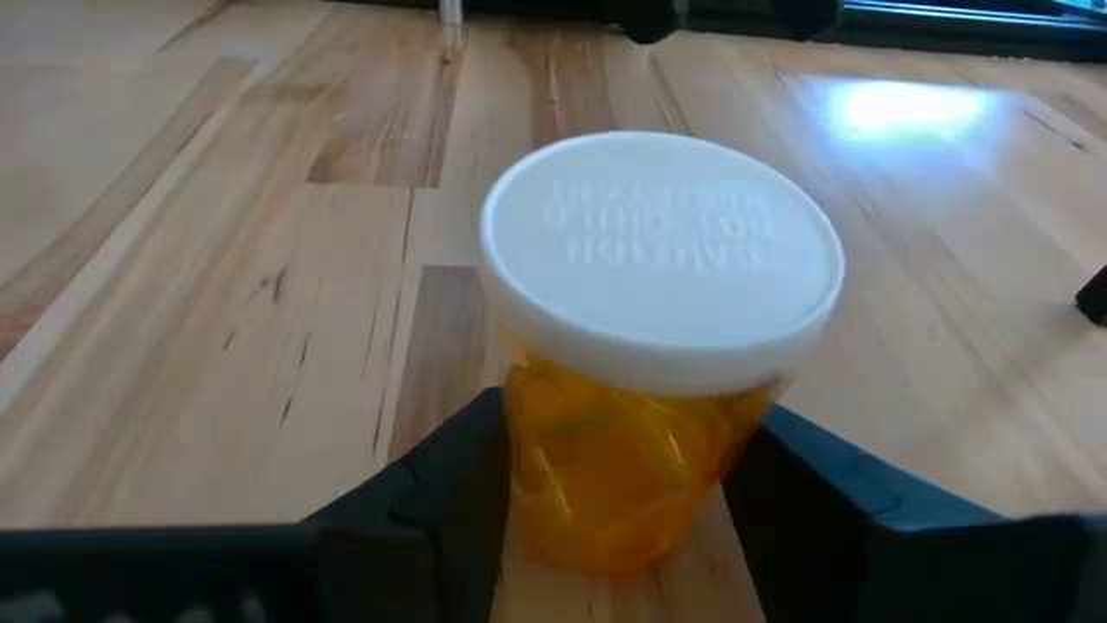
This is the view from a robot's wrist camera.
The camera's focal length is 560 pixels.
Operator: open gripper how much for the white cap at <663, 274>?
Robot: 4.3 cm
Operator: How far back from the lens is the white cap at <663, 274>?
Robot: 6.6 cm
